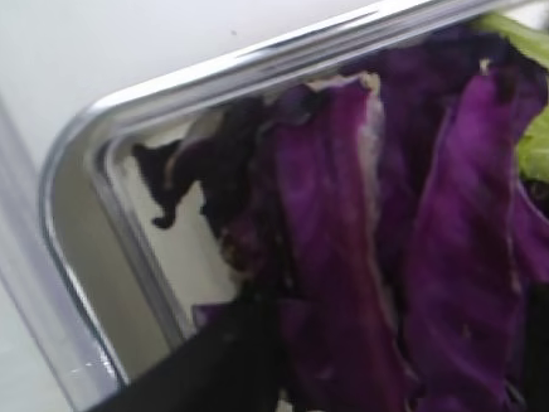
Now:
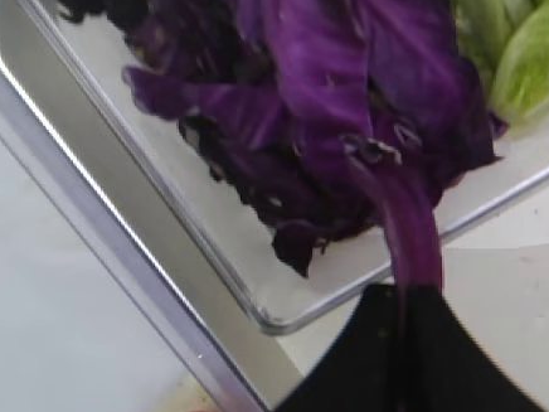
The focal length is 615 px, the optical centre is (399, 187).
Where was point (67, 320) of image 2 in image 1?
out of view
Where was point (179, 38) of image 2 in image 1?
[282, 248]
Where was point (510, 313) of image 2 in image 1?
out of view
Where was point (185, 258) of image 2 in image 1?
out of view
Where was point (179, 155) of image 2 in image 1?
hidden
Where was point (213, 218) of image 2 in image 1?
out of view
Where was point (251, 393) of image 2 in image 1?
out of view
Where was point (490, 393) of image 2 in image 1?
on the gripper
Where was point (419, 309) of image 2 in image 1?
on the gripper
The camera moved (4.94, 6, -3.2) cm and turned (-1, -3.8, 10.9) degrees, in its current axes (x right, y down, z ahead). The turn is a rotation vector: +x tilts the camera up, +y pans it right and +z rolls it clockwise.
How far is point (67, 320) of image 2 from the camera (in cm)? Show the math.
Same point in image 1: out of view, so can't triangulate
Estimated depth ≈ 22.8 cm
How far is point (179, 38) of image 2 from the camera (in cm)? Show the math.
Same point in image 1: (282, 248)
Lens distortion: small
With the camera's turn undone = (282, 248) rotated by (1, 3.8, -10.9) degrees = (336, 254)
Disparity in y = 254 - 38 = 216 px
Pixels from centre = 254 - 187 = 67 px
Depth = (focal length * move down - pixels from centre * move ahead) / disparity = (615 * 6 - 67 * (-3.2)) / 216 = (3690 - (-214.4)) / 216 = 3904.4 / 216 = 18.1 cm
